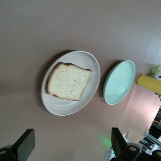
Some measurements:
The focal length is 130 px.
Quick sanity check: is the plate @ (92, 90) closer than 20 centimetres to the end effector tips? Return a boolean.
false
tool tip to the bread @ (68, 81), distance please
Around 220 millimetres to the bread @ (68, 81).
